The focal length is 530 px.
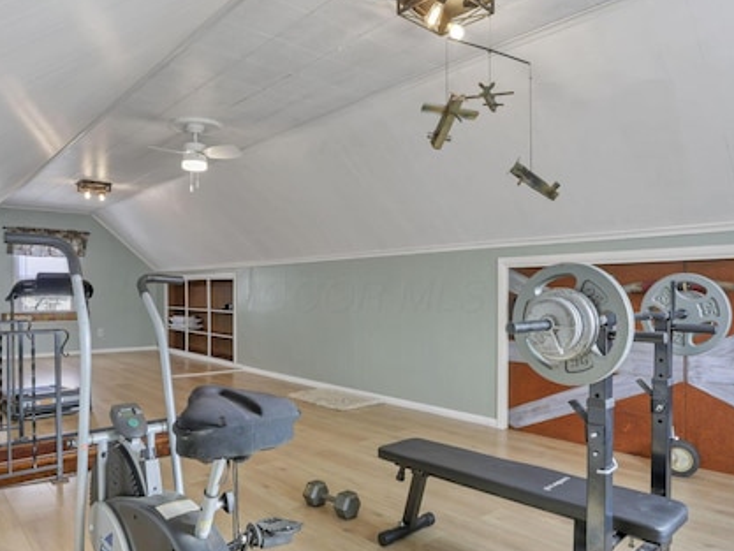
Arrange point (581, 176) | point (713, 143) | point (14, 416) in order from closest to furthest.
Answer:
1. point (713, 143)
2. point (581, 176)
3. point (14, 416)

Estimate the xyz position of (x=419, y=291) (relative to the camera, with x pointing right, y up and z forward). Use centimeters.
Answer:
(57, -18, 572)

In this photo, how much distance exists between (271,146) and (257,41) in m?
2.20

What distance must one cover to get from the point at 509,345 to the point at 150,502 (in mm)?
3866

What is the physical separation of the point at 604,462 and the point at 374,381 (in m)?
4.56

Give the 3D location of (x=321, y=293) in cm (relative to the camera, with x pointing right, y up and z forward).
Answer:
(-61, -24, 703)

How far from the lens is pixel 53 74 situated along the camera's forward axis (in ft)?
7.94

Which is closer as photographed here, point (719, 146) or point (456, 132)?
point (719, 146)

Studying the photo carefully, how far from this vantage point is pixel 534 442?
443 centimetres

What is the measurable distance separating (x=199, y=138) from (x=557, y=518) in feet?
15.2

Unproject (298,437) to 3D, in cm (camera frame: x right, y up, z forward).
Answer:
(-61, -144, 463)

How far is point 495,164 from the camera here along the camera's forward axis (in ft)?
14.0

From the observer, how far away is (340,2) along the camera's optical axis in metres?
2.95

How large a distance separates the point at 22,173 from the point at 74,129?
1443mm

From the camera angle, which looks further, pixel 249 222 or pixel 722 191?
pixel 249 222

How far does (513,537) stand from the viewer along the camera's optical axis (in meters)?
2.71

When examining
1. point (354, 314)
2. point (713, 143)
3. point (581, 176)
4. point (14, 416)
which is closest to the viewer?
point (713, 143)

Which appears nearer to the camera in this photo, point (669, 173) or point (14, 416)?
point (669, 173)

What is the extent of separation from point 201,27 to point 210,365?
7014 millimetres

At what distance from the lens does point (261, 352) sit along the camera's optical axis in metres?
8.18

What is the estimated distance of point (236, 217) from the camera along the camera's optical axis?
7347mm

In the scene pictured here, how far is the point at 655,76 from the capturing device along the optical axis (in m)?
3.07

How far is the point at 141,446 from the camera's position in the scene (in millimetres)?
1833
